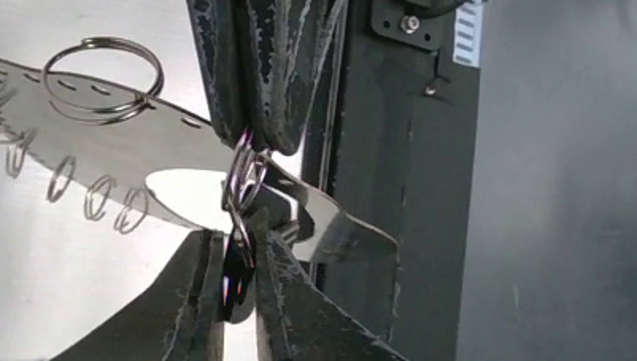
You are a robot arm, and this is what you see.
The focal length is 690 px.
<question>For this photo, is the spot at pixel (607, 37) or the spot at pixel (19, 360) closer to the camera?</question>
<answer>The spot at pixel (19, 360)</answer>
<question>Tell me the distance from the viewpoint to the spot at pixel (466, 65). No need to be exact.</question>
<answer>58 centimetres</answer>
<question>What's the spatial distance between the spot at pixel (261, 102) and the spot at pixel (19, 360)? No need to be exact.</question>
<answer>34 centimetres</answer>
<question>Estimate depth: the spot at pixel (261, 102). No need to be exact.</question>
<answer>12 centimetres</answer>
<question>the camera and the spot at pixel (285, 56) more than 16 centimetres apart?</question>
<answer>No</answer>
